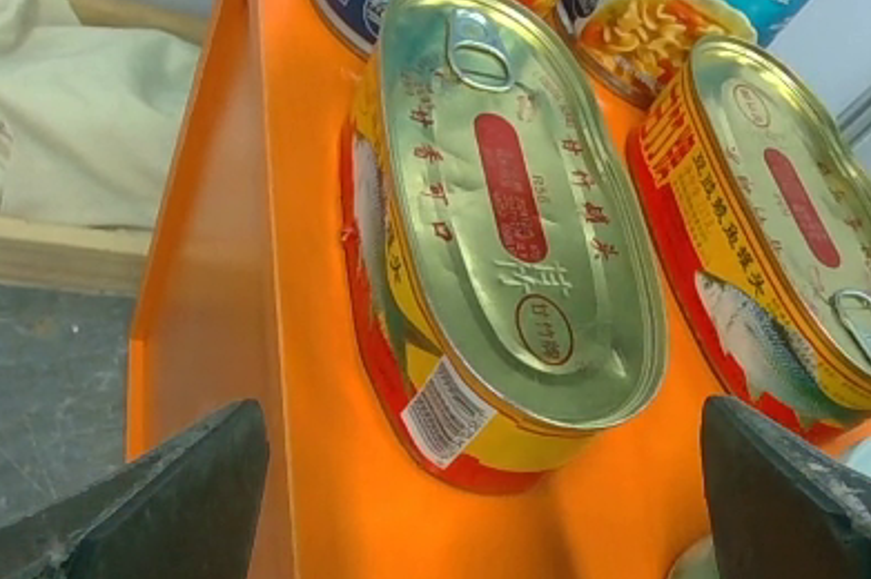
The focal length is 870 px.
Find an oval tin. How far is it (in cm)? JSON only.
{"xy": [506, 286], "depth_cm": 20.6}
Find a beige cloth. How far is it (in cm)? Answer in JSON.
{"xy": [5, 108], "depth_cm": 53.8}
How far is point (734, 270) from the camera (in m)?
0.270
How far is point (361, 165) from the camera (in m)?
0.234
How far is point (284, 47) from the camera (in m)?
0.272
